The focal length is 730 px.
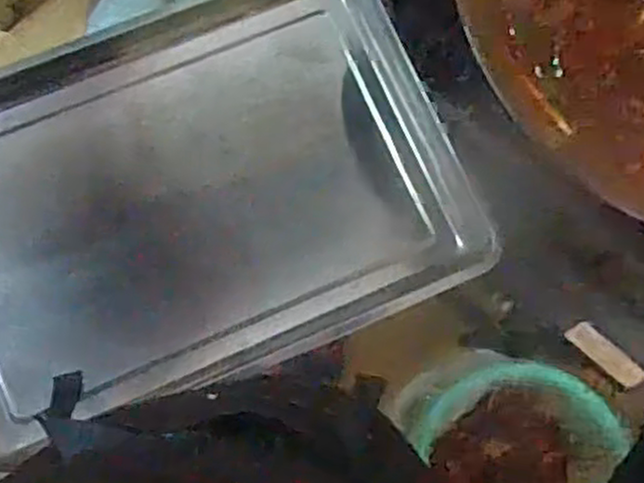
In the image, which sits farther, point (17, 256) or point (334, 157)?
point (334, 157)

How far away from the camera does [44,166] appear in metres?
0.720

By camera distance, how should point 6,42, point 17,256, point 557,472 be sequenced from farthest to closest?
point 6,42 → point 557,472 → point 17,256

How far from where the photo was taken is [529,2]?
2.405 ft

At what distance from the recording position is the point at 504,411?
1138 millimetres

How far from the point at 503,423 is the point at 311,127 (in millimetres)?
595

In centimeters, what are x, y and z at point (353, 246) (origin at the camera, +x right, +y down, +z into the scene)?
(2.9, 0.6, 78.5)

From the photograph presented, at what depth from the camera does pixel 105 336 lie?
2.327ft

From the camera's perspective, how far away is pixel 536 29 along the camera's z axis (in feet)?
2.404

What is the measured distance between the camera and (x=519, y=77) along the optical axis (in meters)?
0.737

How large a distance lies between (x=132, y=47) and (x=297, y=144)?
0.680ft

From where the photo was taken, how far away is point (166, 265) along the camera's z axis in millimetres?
738

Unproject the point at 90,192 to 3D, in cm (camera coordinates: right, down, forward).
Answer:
(-24.0, -5.1, 72.8)

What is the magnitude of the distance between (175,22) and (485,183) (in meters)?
0.376

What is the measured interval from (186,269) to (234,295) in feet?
0.186

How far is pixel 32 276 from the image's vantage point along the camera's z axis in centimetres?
69.5

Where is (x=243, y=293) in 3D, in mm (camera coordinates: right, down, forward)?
(-84, 54, 752)

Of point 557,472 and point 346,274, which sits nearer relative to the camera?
point 346,274

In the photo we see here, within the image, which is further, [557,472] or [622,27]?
[557,472]

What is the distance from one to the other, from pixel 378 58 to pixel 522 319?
0.351 metres

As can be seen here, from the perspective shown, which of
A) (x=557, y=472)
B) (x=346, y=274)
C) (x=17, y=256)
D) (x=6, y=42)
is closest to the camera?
(x=17, y=256)

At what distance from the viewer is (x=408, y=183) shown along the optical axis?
0.809m

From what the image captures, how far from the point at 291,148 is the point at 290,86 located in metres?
0.064
